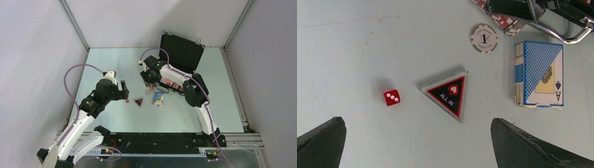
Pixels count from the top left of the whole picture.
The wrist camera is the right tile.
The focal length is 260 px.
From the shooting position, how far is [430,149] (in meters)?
0.329

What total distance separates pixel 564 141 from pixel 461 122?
168 mm

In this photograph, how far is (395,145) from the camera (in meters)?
0.315

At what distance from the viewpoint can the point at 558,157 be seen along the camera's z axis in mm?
90

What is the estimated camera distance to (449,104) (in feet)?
1.100

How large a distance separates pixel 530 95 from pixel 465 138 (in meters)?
0.106

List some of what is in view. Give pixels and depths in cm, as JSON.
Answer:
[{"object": "white button", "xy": [483, 37], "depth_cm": 36.4}]

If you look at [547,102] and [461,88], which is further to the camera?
[547,102]

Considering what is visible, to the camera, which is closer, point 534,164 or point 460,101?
point 534,164

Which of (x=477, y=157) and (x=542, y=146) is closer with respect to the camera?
(x=542, y=146)

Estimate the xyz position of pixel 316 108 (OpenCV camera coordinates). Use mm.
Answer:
(-154, 29, 289)

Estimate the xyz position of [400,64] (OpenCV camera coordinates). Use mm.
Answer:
(-59, -25, 327)

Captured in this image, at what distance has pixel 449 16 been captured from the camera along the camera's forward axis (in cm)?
35.4

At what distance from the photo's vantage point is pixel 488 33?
36.8cm

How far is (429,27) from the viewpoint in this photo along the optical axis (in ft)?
1.127

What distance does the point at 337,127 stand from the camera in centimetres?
12.8

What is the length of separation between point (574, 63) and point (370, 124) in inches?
12.65

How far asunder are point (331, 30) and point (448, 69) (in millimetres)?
158
